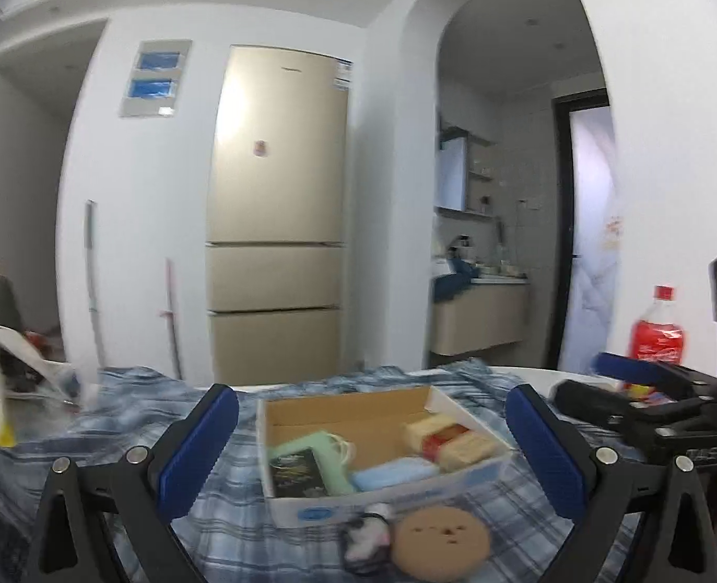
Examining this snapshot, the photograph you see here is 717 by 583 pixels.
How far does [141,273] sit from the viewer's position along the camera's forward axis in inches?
53.68

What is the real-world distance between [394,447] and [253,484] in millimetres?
170

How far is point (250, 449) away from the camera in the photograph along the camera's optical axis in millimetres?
329

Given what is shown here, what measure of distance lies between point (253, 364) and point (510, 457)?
1.07 meters

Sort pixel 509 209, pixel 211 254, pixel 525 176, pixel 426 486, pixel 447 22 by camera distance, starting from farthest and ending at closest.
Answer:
pixel 509 209 > pixel 525 176 > pixel 447 22 > pixel 211 254 > pixel 426 486

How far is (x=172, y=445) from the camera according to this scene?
0.232ft

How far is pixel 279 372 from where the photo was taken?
1.22 meters

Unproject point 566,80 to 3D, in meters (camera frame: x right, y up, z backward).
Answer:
(1.456, 1.509, -1.545)

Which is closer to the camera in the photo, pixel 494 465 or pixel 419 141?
pixel 494 465

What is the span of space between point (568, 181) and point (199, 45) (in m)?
2.45

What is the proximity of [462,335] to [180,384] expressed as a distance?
151.2cm

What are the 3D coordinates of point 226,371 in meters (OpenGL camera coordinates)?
(-0.510, -0.306, -1.134)

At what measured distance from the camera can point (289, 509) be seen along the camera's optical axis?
20.7cm

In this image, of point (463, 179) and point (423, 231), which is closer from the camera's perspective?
point (423, 231)

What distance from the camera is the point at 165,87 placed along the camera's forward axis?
123.1 centimetres

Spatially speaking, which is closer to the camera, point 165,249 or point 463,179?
point 165,249

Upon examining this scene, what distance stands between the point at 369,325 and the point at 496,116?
6.479 ft

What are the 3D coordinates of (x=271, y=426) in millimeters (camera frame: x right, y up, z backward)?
(-114, -172, -377)

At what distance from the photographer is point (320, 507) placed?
213mm

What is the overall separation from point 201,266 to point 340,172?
0.85 meters

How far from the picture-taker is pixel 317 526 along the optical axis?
0.22m

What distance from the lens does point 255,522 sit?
0.21 metres

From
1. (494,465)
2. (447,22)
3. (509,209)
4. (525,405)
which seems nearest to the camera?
(525,405)
